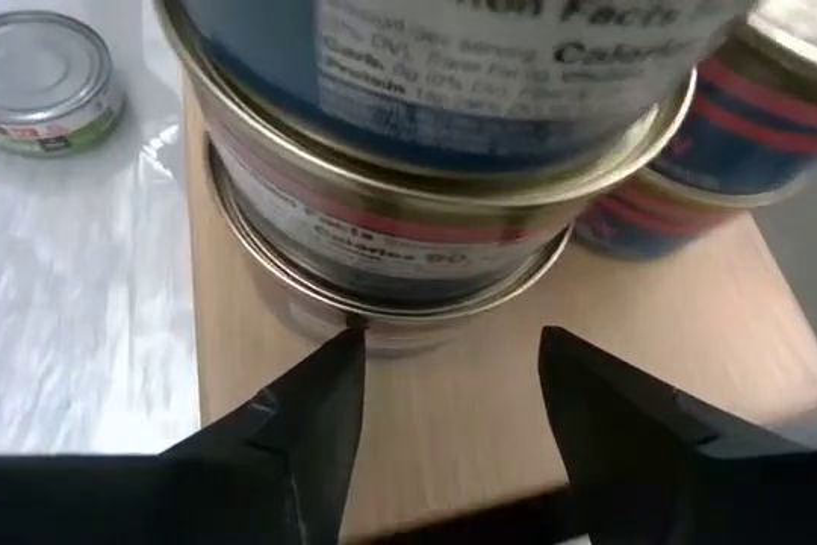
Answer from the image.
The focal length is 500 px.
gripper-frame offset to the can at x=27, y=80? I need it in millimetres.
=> left by 238, then up by 60, then forward by 210
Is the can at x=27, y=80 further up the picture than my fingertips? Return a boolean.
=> True
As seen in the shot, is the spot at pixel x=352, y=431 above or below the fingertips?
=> Below
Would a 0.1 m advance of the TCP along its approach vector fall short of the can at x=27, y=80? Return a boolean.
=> True
